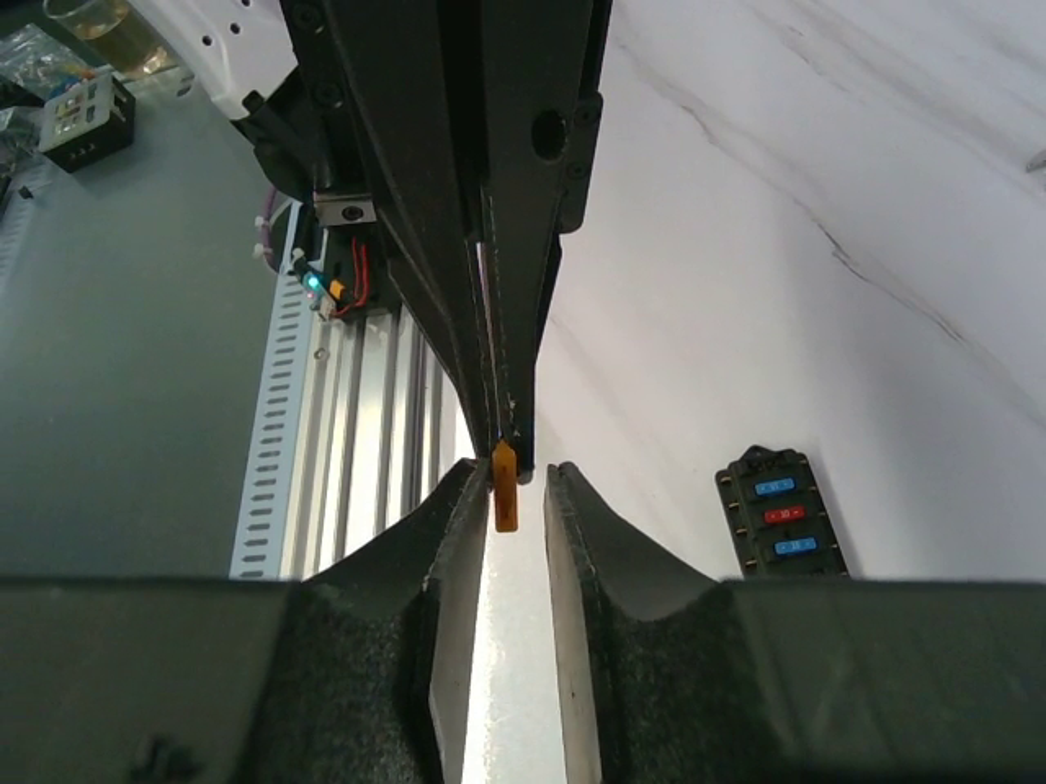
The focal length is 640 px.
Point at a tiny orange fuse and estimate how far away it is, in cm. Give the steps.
Position in the image: (502, 464)
Edge pixels: (502, 440), (507, 531)
Size in pixels = sqrt((507 - 502)**2 + (531 - 440)**2) = 91 px
Actual size ~ 2.1 cm
Depth = focal length * actual size / size in pixels = 640 * 2.1 / 91 = 14.8 cm
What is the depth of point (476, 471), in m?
0.134
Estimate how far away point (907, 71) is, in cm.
46.1
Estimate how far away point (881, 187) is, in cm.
42.9
